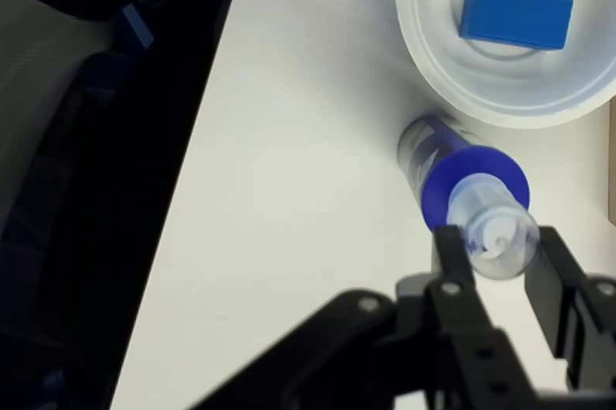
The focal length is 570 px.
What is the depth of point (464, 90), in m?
0.34
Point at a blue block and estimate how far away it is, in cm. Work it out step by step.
Location: (514, 17)
Edges: (463, 9), (568, 26)
Apparent size = √((568 - 463)² + (26 - 9)²) = 106 px
Physical size ≈ 6.4 cm
Distance from the camera = focal length · physical size / apparent size = 570 · 6.4 / 106 = 34.4 cm
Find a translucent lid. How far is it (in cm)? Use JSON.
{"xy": [500, 231], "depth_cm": 16.9}
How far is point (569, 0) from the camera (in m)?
0.34
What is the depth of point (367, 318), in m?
0.11
